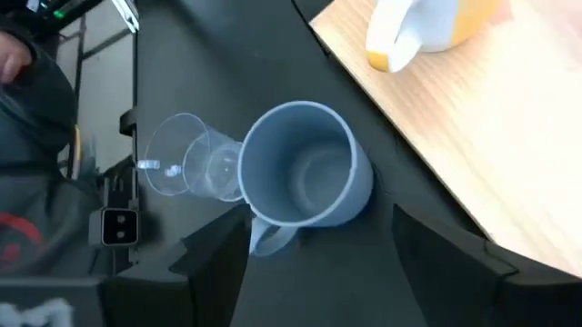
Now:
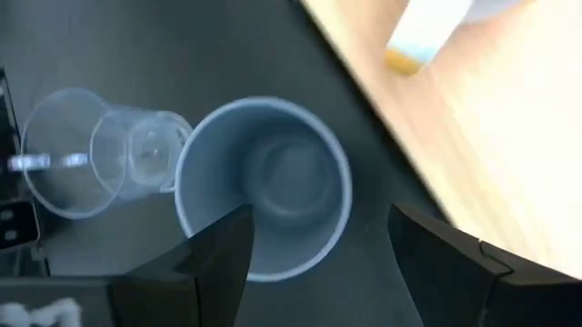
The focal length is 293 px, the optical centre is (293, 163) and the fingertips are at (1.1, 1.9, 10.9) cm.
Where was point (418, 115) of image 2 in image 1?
[417, 113]
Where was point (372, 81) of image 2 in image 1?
[379, 91]
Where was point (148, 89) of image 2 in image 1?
[228, 115]
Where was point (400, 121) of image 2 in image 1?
[401, 116]
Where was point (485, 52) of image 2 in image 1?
[466, 67]
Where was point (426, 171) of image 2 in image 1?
[428, 157]
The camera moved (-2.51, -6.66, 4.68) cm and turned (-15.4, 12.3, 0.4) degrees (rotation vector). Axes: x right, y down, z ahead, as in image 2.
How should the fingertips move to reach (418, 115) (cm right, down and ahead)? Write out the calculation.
Same point in image 1: (417, 113)
Lens distortion: small
Without the rotation = (417, 113) rotated by (15.4, -12.3, -0.4) degrees = (354, 31)
Parallax in y = 31 - 115 = -84 px
Pixels from centre = 31 - 163 = -132 px
Depth = (focal length * move down - pixels from centre * move ahead) / parallax = (293 * (-6.66) - (-132) * 4.68) / (-84) = (-1951.38 - (-617.76)) / (-84) = -1333.62 / (-84) = 15.9 cm
Right of the camera = (x - centre x) * depth / focal length = (418 - 293) * 15.9 / 293 = 6.8 cm
Down from the camera = (y - centre y) * depth / focal length = (115 - 163) * 15.9 / 293 = -2.6 cm
From the fingertips = (right, down, depth) - fingertips = (6.8, -2.6, 15.9) - (1.1, 1.9, 10.9) = (5.7, -4.5, 5.0) cm
Would closing now pinch that exact spot? no
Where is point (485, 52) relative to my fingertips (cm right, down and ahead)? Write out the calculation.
Same point in image 1: (466, 67)
Lens distortion: small
Without the rotation = (466, 67) rotated by (15.4, -12.3, -0.4) degrees = (405, -17)
Parallax in x = 405 - 485 = -80 px
Pixels from centre = 405 - 293 = 112 px
Depth = (focal length * move right - pixels from centre * move ahead) / parallax = (293 * (-2.51) - 112 * 4.68) / (-80) = (-735.43 - 524.16) / (-80) = -1259.59 / (-80) = 15.7 cm
Right of the camera: about 10.4 cm
Down from the camera: about -6.1 cm
From the fingertips = (right, down, depth) - fingertips = (10.4, -6.1, 15.7) - (1.1, 1.9, 10.9) = (9.3, -8.0, 4.8) cm
Would closing now pinch that exact spot? no
